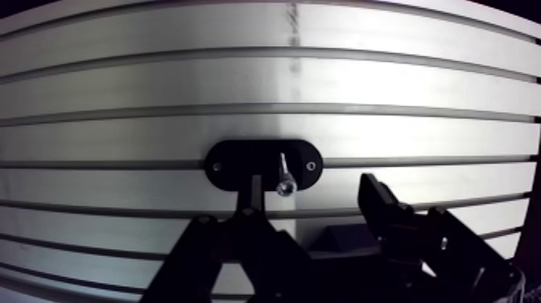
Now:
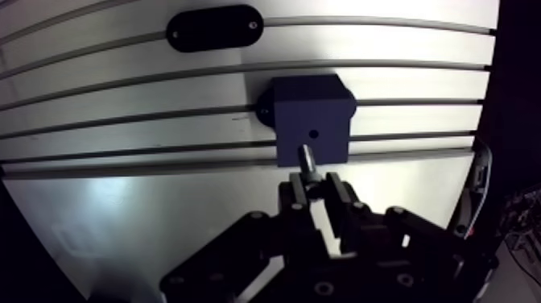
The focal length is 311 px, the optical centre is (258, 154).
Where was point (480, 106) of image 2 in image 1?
[519, 233]
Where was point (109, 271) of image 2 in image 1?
out of view
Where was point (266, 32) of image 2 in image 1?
[326, 174]
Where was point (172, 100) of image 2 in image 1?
hidden
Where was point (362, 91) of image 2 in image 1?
hidden
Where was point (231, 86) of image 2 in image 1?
hidden
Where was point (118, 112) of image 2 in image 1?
[133, 246]
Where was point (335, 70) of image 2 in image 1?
hidden
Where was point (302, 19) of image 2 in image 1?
[364, 160]
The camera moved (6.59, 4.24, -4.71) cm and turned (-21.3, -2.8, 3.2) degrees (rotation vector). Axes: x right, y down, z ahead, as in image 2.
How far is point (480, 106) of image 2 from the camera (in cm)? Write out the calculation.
Same point in image 1: (519, 233)
Lens distortion: too large to triangulate
Depth by eye ~ 34.7 cm
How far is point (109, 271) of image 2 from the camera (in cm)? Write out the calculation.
Same point in image 1: out of view, so can't triangulate
Depth by eye ~ 55.3 cm
